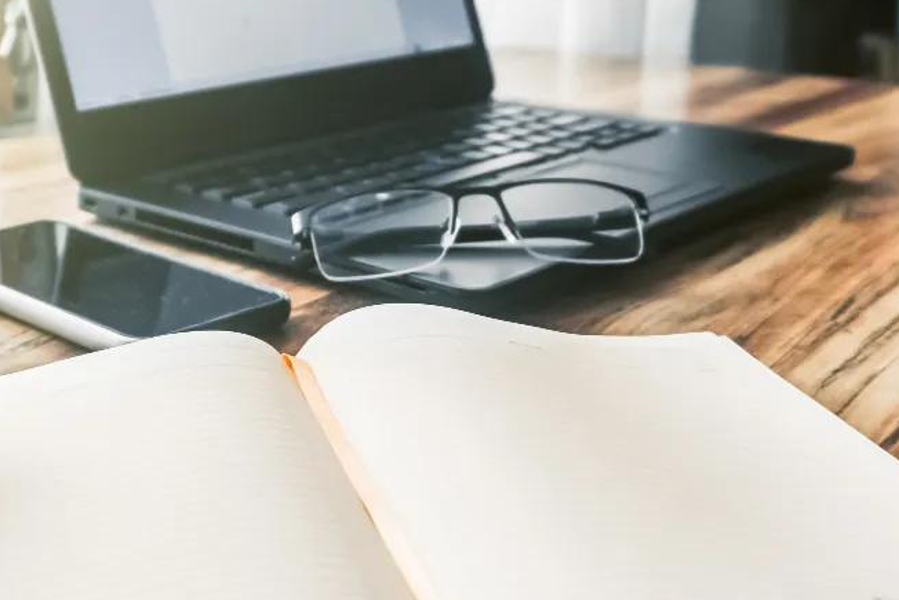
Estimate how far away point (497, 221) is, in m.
0.70
